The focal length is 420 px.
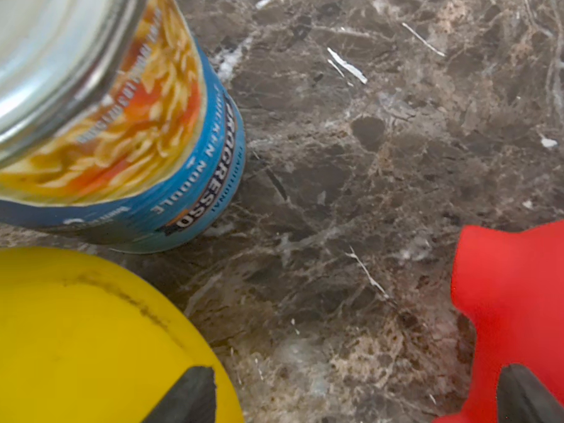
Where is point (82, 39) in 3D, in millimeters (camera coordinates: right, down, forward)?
(-41, -34, 94)

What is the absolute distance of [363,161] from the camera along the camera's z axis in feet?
0.64

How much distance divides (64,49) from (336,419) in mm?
152

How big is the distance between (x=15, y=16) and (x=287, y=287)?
13.0 cm

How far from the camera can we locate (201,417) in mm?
96

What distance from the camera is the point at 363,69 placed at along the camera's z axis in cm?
20.2

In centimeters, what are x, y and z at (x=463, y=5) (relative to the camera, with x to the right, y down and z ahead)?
(9.6, -10.2, 20.0)

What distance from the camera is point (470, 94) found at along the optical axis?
0.19 m

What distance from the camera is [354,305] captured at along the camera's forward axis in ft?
0.60

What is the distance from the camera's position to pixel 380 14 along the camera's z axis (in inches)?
8.13

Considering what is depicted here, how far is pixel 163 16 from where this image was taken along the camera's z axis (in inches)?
4.37

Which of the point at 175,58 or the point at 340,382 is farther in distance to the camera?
the point at 340,382

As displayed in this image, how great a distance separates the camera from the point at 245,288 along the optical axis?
0.19m

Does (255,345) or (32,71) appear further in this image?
(255,345)

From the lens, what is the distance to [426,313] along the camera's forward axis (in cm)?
17.8

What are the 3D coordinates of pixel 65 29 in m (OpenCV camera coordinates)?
(-0.045, -0.037, 0.095)

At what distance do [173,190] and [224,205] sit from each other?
0.153 feet

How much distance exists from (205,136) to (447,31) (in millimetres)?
137

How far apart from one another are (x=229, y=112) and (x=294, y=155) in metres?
0.04

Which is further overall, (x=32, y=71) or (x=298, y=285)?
(x=298, y=285)

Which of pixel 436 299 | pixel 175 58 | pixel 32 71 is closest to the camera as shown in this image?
pixel 32 71

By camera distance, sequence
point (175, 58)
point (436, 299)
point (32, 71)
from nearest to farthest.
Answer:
point (32, 71) → point (175, 58) → point (436, 299)
